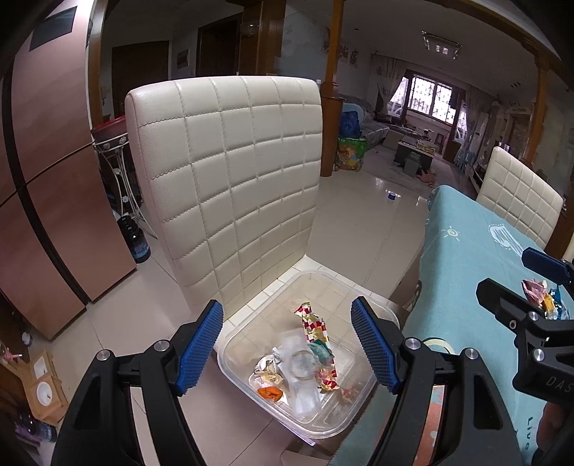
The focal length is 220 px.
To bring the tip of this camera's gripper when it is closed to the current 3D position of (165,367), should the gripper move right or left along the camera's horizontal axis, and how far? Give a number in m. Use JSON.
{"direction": "left", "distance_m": 0.044}

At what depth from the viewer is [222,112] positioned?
0.878 ft

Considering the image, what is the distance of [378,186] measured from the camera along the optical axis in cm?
221.1

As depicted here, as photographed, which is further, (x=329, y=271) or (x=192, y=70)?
(x=192, y=70)

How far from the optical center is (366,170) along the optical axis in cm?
252.5

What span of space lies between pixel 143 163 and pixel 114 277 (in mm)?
1157

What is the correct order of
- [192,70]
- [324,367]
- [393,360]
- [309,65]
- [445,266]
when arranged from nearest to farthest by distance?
[393,360] < [445,266] < [324,367] < [309,65] < [192,70]

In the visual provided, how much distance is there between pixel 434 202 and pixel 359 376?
1.534 feet

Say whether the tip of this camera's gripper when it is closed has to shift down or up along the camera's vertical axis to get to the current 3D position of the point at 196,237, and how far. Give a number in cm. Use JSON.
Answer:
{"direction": "up", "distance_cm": 4.4}

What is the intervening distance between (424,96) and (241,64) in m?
4.637

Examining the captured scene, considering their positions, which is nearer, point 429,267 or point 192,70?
point 429,267

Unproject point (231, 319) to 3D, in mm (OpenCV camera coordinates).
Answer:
(-135, 184, 499)

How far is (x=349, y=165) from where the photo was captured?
2392 millimetres

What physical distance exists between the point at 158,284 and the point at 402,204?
7.072ft

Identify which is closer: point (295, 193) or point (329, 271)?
point (295, 193)

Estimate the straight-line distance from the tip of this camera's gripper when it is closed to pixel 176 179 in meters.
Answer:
0.216

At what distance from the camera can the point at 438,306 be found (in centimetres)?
20.8

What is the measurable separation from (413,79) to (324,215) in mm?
5124

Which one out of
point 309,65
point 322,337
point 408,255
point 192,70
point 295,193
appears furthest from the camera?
point 192,70

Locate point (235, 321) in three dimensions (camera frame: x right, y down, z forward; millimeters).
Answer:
(-124, 186, 496)

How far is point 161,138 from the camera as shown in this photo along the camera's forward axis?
20.9 cm

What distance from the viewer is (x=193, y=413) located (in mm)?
599

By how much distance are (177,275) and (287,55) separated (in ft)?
8.580

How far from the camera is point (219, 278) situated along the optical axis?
39.8cm

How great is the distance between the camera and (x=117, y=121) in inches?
30.78

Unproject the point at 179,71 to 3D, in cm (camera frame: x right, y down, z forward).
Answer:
(-172.9, -274.6, 239.8)

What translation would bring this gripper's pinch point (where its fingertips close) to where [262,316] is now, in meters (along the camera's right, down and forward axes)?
(-0.043, 0.091, 0.236)
